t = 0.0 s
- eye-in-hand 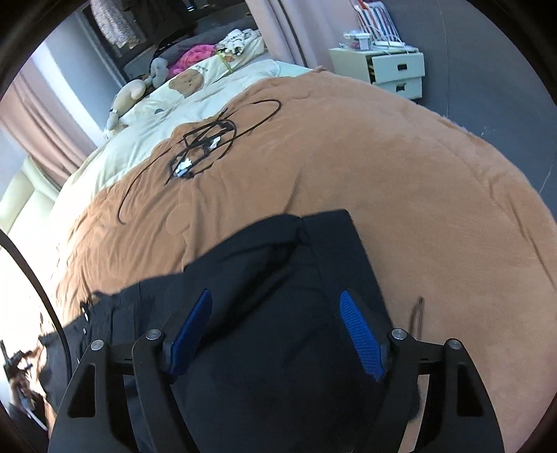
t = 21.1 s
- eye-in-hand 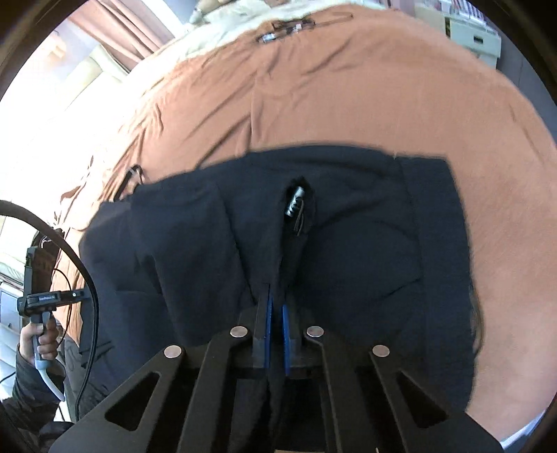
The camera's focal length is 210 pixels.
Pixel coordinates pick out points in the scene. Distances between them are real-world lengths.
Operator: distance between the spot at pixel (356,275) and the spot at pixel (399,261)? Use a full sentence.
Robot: Measured in 3D, the distance from the spot at pixel (356,275) to the spot at pixel (399,261) is 31 mm.
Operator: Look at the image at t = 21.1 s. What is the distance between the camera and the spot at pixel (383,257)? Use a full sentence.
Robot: Along the camera's viewing axis, the spot at pixel (383,257) is 135 mm out.
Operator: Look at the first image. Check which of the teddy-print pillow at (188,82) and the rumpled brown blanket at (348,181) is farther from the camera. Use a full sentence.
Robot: Given the teddy-print pillow at (188,82) and the rumpled brown blanket at (348,181), the farther one from the lens is the teddy-print pillow.
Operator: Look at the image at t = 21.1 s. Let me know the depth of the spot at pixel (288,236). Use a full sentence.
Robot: The scene depth at the spot at pixel (288,236) is 139 mm.
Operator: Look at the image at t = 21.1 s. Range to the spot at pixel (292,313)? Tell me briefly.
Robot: The spot at pixel (292,313) sits 92 mm from the camera.
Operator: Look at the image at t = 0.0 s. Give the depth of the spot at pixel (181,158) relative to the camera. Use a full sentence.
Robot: From where the picture was taken, the spot at pixel (181,158) is about 378 mm away.
